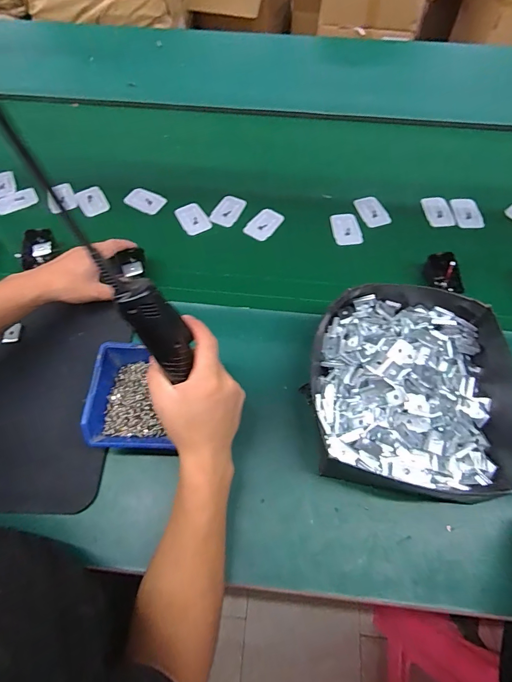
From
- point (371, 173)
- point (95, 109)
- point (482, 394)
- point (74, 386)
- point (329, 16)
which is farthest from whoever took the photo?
point (329, 16)

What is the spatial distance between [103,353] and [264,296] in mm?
248

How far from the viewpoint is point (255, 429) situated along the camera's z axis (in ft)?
1.590

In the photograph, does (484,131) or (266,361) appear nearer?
(266,361)

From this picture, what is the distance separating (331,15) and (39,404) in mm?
1750

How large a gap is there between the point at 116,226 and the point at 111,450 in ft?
1.307

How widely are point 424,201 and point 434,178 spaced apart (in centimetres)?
6.6

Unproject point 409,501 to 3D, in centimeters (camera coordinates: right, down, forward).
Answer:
(17.8, 18.6, 43.1)

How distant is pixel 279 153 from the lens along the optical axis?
2.395 ft

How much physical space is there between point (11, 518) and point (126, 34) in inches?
43.77

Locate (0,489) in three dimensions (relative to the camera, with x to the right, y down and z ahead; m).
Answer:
(-0.298, 0.173, 0.438)

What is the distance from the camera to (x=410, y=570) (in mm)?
401

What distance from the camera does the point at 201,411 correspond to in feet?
1.151

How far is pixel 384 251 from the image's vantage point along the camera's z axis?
24.51 inches

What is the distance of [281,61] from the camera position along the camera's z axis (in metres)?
0.867

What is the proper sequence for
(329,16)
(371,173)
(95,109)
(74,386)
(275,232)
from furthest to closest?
(329,16) > (95,109) > (371,173) > (275,232) > (74,386)

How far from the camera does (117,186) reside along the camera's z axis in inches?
27.48

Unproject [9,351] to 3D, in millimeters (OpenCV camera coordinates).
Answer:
(-341, 15, 522)

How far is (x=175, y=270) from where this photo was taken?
60.6cm

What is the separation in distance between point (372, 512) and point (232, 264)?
408 millimetres

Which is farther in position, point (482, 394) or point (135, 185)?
point (135, 185)

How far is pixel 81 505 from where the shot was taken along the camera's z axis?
0.430 meters

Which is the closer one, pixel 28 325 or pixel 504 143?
pixel 28 325
